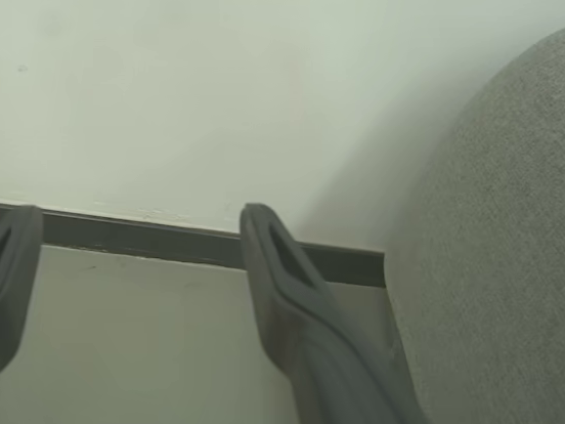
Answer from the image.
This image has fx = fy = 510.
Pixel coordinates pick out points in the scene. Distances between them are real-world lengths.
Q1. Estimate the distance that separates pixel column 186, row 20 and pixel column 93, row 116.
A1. 12.0 cm

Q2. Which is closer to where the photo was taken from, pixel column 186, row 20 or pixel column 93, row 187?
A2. Pixel column 186, row 20

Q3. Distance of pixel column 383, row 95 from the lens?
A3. 41.2 cm

